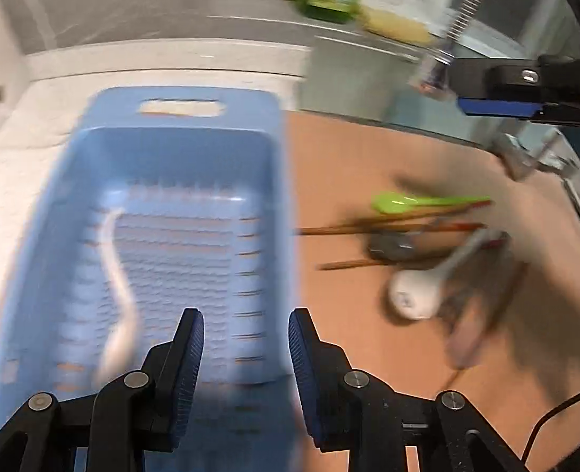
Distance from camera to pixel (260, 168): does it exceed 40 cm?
No
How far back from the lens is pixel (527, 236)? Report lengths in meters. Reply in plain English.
The camera is separated from pixel (527, 236) by 0.345 m.
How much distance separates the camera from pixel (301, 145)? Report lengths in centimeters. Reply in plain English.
Looking through the camera, pixel (301, 145) is about 33.7 cm away.
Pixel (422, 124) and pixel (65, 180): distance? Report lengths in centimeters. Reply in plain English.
Between pixel (422, 124) and pixel (65, 180), the distance is 46.7 cm.
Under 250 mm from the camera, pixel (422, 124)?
No
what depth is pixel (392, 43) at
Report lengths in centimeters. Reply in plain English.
Pixel (392, 43) lies at roughly 43.2 cm from the camera.
